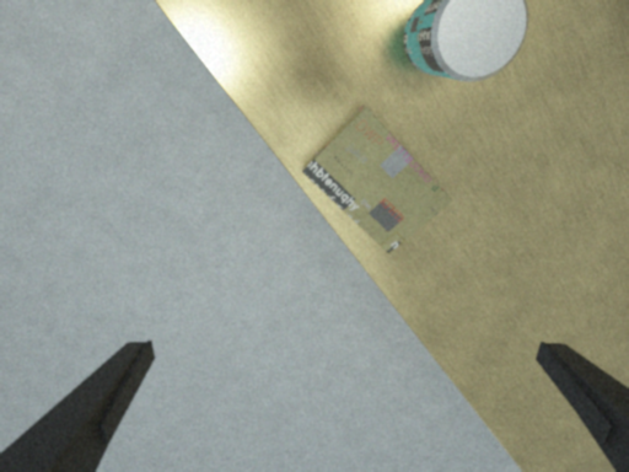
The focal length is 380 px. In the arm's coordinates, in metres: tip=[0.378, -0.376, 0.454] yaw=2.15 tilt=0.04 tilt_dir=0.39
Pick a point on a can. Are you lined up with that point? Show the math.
Can: at (466, 37)
Where the gripper would land: (322, 124)
Gap right in the image ≈ 0.107 m
Gap up in the image ≈ 0.084 m
Image right, in the arm's axes = (cos(yaw), sin(yaw)) = (cos(2.15), sin(2.15)) = (-0.547, 0.837)
Image up, in the arm's axes = (-sin(yaw), cos(yaw)) = (-0.837, -0.547)
Move = gap right × image right + gap up × image up = 0.107 × (-0.547, 0.837) + 0.084 × (-0.837, -0.547) = (-0.129, 0.044) m
New position = tip + move = (0.378, -0.376) + (-0.129, 0.044) = (0.249, -0.332) m
Length of the move = √((-0.129)² + 0.044²) = 0.136 m
Lined up (within 0.02 m)? 0.136 ≥ 0.02, so no
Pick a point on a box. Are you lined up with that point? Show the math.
Box: at (376, 181)
Where the gripper would land: (322, 124)
Gap right in the image ≈ 0.062 m
Gap up in the image ≈ -0.059 m
Image right, in the arm's axes = (cos(yaw), sin(yaw)) = (cos(2.15), sin(2.15)) = (-0.547, 0.837)
Image up, in the arm's axes = (-sin(yaw), cos(yaw)) = (-0.837, -0.547)
Move = gap right × image right + gap up × image up = 0.062 × (-0.547, 0.837) + (-0.059) × (-0.837, -0.547) = (0.015, 0.084) m
New position = tip + move = (0.378, -0.376) + (0.015, 0.084) = (0.393, -0.292) m
Length of the move = √(0.015² + 0.084²) = 0.085 m
Lined up (within 0.02 m)? 0.085 ≥ 0.02, so no
